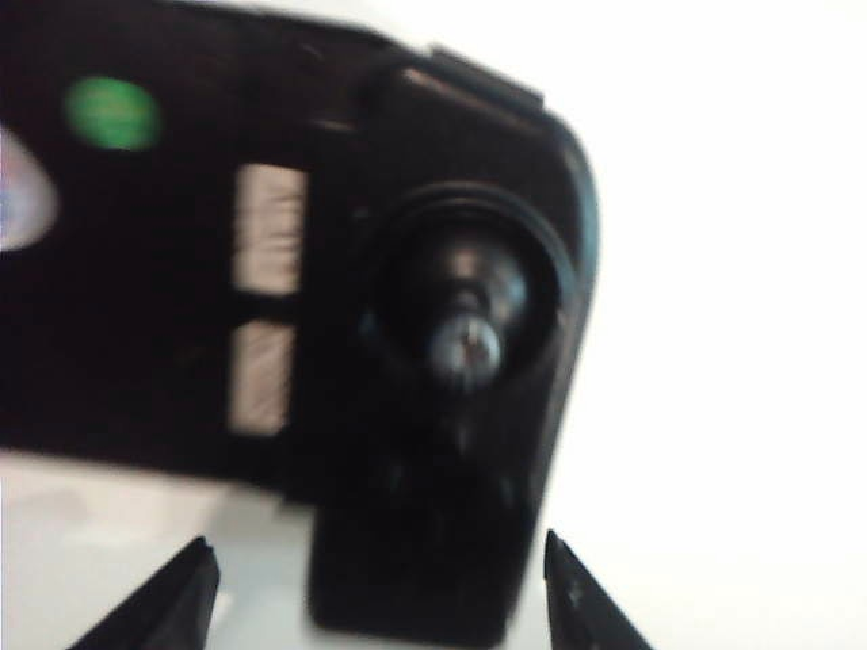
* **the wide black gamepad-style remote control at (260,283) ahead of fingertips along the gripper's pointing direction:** 3.0 centimetres.
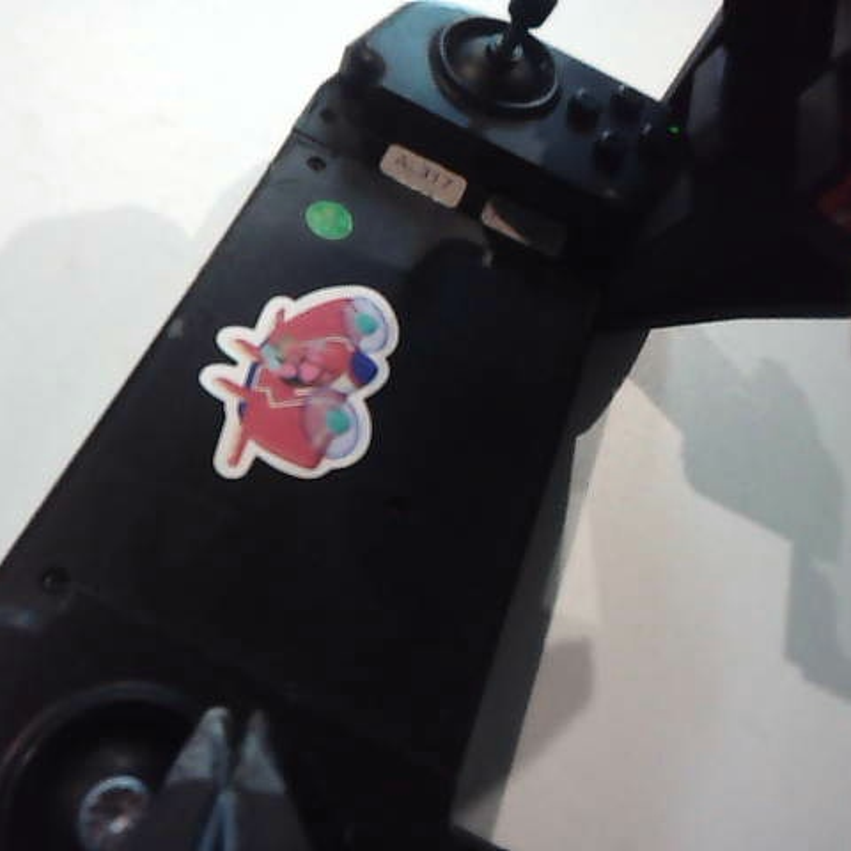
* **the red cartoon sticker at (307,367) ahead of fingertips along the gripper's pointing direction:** 7.2 centimetres.
